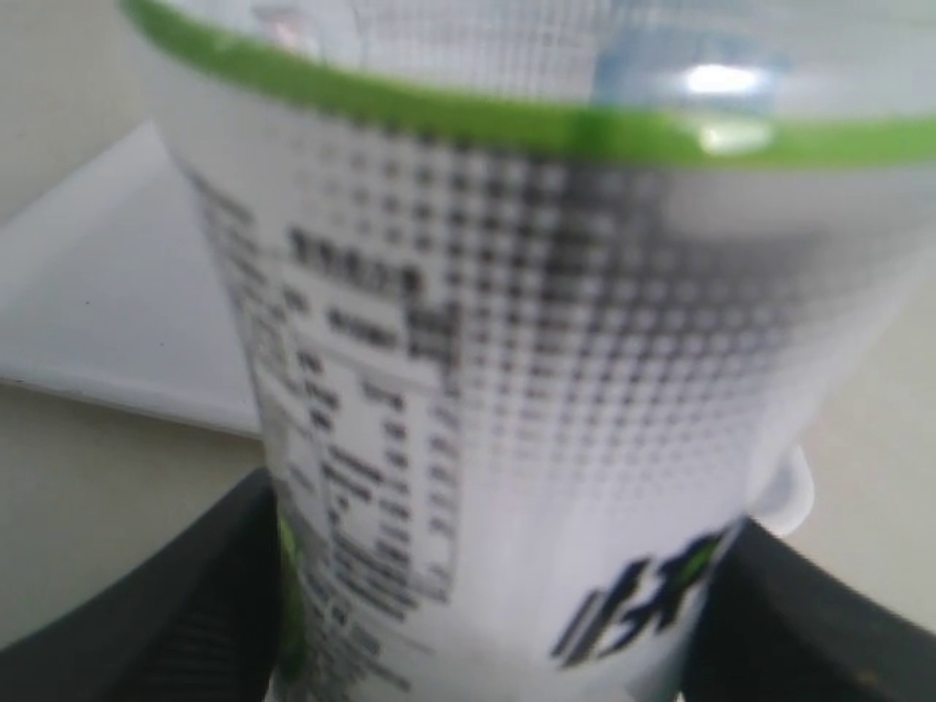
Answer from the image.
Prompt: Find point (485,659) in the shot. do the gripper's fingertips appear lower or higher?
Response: In the shot, the gripper's fingertips appear higher than point (485,659).

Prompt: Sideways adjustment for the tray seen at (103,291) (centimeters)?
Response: 12.1 centimeters to the left, more or less.

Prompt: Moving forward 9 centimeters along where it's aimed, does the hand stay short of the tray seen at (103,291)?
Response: yes

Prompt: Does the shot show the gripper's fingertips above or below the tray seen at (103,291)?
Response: The gripper's fingertips appear below the tray seen at (103,291) in the shot.

